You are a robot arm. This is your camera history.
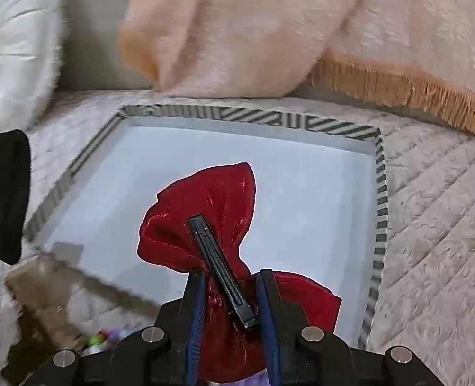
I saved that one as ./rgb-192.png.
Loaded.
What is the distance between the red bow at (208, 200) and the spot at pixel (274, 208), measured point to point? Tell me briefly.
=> 147 millimeters
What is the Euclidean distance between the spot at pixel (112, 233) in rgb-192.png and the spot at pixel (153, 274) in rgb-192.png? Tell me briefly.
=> Best guess: 71 millimeters.
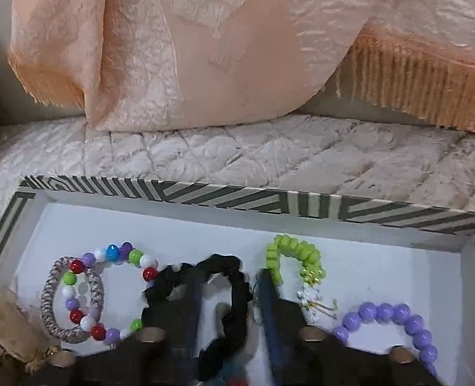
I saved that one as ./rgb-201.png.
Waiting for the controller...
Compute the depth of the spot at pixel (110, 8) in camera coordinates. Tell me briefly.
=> About 182 millimeters.
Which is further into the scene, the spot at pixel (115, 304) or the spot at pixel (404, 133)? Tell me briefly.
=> The spot at pixel (404, 133) is further away.
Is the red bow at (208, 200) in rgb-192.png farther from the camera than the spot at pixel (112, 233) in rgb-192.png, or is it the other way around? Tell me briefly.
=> My answer is the spot at pixel (112, 233) in rgb-192.png.
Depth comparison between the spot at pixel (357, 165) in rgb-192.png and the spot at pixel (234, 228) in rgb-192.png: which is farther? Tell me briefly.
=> The more distant is the spot at pixel (357, 165) in rgb-192.png.
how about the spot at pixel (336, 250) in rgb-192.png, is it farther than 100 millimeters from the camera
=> Yes
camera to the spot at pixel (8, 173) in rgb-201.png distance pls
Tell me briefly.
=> Close to 298 millimeters.
